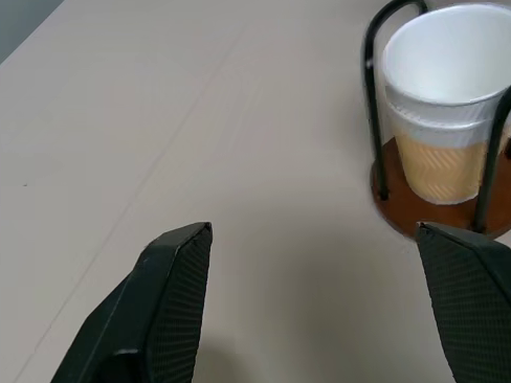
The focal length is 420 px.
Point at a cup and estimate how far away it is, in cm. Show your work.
Location: (451, 61)
Endpoints: (405, 176), (484, 4)
Apparent size = √((484 − 405)² + (176 − 4)²) = 189 px
Actual size ≈ 10.8 cm
Depth = focal length × actual size ÷ apparent size = 420 × 10.8 ÷ 189 = 24.0 cm
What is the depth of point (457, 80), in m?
0.228
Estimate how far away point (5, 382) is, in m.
0.318
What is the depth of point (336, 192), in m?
0.315
